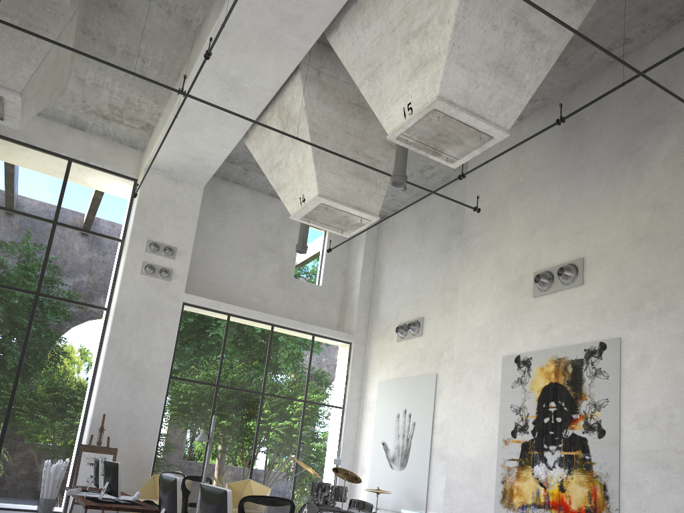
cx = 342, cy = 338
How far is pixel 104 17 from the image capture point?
1002 cm

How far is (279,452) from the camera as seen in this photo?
32.4 m

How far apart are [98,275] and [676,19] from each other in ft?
95.3

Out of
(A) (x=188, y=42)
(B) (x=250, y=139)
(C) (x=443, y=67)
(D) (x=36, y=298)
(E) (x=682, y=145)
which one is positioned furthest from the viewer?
(D) (x=36, y=298)

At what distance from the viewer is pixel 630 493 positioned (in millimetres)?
7840

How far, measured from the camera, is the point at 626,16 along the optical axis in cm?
874

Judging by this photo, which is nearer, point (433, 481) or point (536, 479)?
point (536, 479)

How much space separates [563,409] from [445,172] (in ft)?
22.4

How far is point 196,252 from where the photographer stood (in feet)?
48.0

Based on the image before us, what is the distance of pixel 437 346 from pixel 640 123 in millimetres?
5862

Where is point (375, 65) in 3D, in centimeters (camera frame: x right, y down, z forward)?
(45, -373, 804)

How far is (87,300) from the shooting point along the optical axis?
30.4 metres

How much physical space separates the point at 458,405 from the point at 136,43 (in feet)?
29.2

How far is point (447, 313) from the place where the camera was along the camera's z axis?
1298 cm

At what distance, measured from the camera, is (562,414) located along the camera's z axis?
907 cm

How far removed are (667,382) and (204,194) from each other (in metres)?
11.5

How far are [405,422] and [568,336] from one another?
5.02 meters

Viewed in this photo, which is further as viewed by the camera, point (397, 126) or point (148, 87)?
point (148, 87)

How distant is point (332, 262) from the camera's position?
54.2ft

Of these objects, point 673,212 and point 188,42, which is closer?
point 673,212

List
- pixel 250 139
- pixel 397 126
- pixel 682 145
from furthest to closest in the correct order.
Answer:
pixel 250 139, pixel 682 145, pixel 397 126

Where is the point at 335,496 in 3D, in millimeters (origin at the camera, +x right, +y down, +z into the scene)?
(-128, 3207, 11871)

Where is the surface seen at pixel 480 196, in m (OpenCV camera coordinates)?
(2.85, -2.93, 12.09)
